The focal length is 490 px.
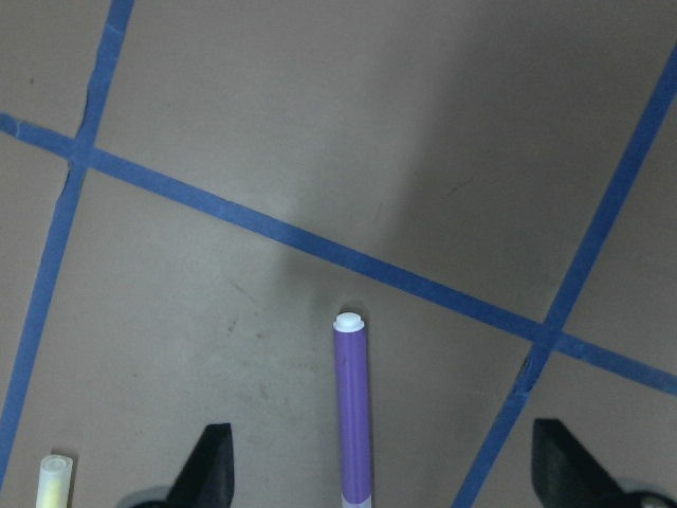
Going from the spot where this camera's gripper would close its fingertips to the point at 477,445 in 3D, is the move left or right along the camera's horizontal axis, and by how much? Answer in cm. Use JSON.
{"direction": "right", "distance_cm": 5.8}

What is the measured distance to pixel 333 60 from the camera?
0.726ft

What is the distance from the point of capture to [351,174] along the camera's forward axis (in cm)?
23.0

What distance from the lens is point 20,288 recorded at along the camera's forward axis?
0.248m

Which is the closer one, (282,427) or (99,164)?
(99,164)

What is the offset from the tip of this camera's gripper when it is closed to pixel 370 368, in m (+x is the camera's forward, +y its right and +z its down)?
(0.088, 0.002, 0.000)

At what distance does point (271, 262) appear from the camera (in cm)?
24.1

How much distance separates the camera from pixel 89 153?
9.21 inches

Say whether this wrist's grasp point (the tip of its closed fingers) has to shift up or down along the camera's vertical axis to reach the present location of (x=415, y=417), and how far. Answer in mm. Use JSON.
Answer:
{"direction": "down", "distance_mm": 26}

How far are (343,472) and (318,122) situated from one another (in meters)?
0.175

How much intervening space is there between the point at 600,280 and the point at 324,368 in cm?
14.1

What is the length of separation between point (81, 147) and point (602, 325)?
0.870 feet

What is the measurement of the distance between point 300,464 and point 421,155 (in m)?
0.171

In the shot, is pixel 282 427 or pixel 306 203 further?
pixel 282 427

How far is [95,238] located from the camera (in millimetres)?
242

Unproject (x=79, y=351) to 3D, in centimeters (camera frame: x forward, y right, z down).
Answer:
(25.3, -13.5, 5.0)

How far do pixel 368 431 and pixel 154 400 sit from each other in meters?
0.113

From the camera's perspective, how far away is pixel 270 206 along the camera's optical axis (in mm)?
235

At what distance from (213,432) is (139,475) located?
0.165 metres

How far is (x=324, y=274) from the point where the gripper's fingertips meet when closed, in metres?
0.096

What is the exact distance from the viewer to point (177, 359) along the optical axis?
0.828ft

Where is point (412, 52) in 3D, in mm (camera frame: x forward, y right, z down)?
(219, 32, -91)

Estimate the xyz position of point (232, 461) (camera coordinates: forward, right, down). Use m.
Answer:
(0.146, -0.032, 0.061)

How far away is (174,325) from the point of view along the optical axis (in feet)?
0.817
